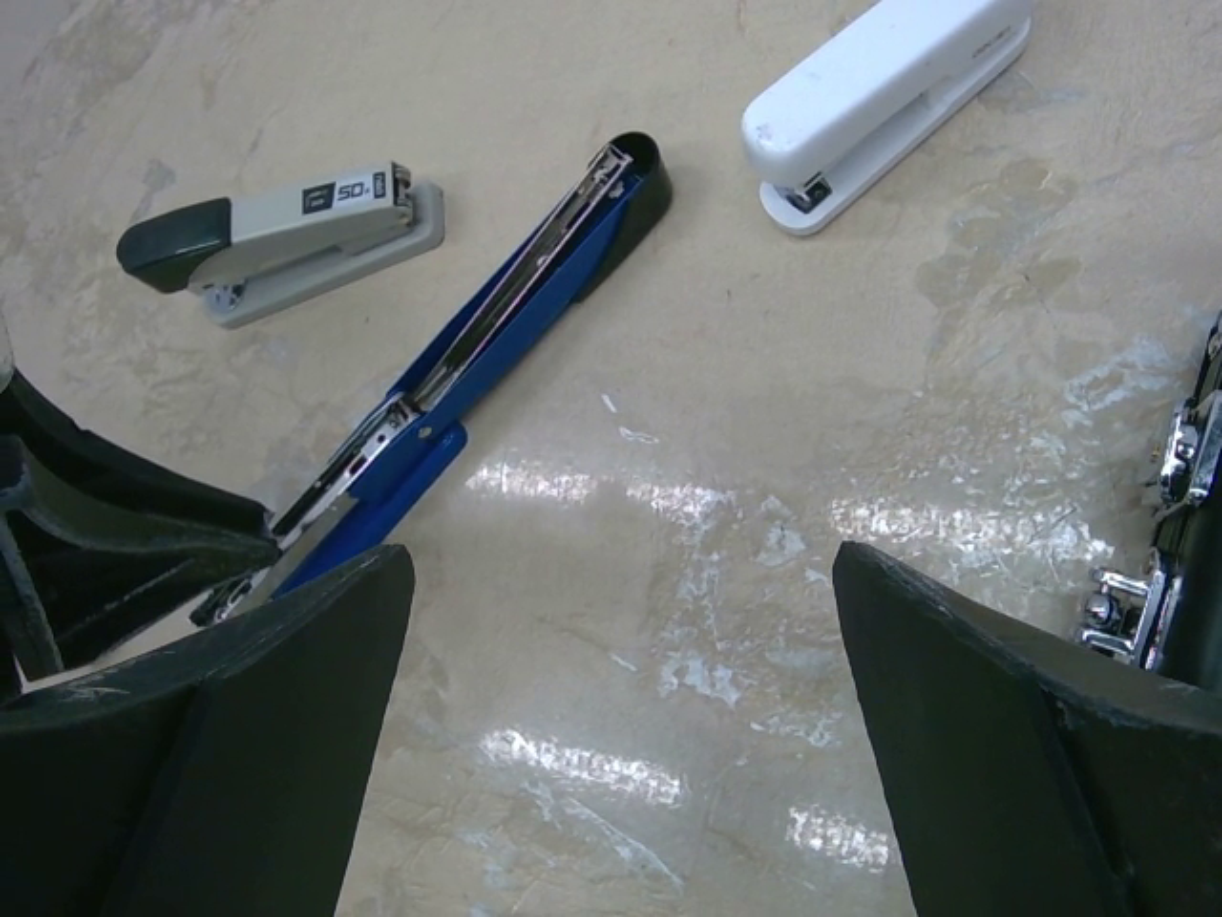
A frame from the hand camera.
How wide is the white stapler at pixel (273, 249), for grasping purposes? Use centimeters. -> 5.4
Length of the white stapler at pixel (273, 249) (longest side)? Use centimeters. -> 14.7
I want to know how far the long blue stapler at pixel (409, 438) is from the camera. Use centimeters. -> 30.8
